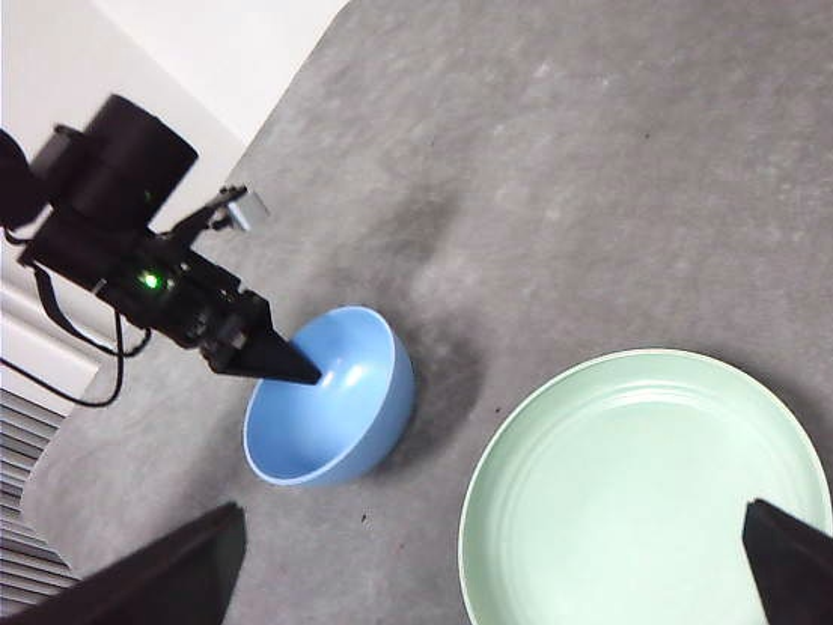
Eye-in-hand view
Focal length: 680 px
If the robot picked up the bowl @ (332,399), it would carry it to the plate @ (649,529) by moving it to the right in the frame.
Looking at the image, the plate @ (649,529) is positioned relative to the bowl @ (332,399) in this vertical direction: down.
